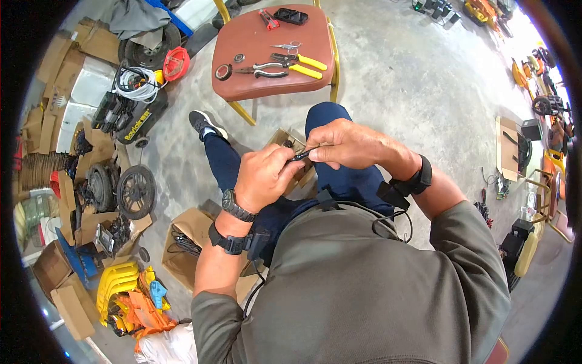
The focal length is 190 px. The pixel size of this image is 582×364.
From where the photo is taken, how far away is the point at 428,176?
0.242 m

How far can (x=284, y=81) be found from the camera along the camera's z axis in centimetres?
45.7

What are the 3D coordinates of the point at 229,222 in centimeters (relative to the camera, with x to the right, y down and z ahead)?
(-11.3, 6.3, 29.9)

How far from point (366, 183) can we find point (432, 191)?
0.670 ft

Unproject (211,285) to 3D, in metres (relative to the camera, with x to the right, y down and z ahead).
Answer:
(-0.154, 0.184, 0.278)

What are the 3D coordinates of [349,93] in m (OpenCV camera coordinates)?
(0.279, -0.471, 0.849)

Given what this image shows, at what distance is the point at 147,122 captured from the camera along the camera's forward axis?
880mm

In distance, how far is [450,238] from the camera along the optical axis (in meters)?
0.199

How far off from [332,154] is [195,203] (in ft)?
3.214

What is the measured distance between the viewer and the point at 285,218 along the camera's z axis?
50.7 cm

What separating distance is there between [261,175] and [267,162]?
20 mm

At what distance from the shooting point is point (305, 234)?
33.8 cm

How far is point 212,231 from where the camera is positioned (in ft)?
0.996

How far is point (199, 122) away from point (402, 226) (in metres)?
1.203

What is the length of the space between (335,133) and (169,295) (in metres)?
1.803

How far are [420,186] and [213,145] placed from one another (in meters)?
0.827

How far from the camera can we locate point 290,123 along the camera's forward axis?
901 mm

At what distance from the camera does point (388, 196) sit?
296 millimetres
